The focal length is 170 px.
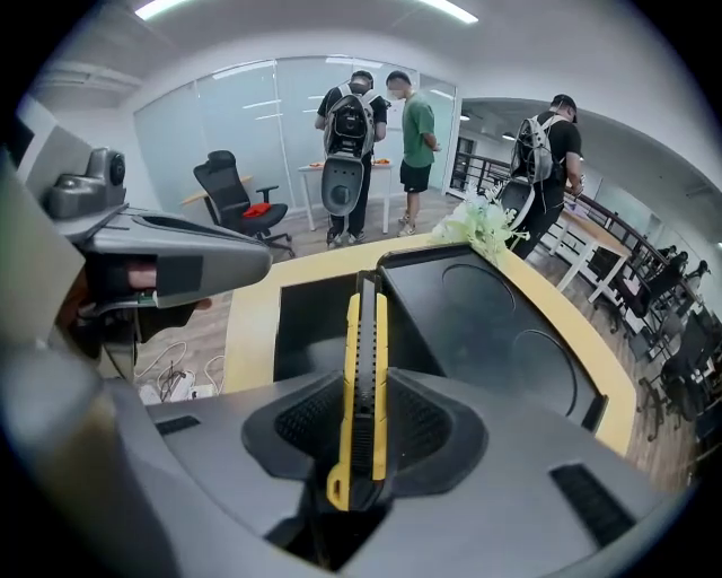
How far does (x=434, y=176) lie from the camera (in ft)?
10.891

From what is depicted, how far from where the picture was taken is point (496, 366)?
3.93 inches

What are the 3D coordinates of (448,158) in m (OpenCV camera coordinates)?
(1.832, -2.808, 2.994)

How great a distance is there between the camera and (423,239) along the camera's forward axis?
0.349 m

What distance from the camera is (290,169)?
2233 millimetres

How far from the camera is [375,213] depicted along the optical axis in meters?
2.458

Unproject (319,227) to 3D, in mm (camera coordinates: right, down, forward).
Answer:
(-596, -798, 2176)

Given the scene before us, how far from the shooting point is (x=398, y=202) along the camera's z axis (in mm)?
2861

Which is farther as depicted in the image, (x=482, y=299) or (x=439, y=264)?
(x=439, y=264)

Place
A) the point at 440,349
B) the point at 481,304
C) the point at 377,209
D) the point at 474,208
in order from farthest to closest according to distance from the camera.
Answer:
the point at 377,209 → the point at 474,208 → the point at 481,304 → the point at 440,349

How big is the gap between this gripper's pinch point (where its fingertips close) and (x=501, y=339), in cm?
11.9

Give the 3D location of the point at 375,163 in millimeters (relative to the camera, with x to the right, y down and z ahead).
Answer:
(111, -1288, 1547)

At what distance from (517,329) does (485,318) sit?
0.108 feet

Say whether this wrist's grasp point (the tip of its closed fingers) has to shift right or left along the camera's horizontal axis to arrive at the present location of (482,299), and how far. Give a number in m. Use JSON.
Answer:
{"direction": "right", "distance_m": 0.118}

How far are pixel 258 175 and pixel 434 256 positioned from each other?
306.8 centimetres

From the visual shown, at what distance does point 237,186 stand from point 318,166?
0.901 m

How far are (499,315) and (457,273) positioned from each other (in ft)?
0.193

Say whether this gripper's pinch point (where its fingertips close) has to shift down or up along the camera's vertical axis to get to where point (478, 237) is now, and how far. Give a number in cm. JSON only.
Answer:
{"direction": "up", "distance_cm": 14.6}

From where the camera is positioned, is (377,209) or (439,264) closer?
(439,264)

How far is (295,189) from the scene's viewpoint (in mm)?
2446

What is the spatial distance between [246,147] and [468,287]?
3.173 m

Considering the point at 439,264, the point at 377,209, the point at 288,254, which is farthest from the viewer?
the point at 377,209

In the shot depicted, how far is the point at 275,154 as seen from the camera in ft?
6.552

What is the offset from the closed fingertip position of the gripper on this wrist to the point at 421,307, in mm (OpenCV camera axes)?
(54, -36, 30)

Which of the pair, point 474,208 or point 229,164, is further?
point 229,164

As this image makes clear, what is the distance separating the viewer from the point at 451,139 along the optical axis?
269.5 centimetres
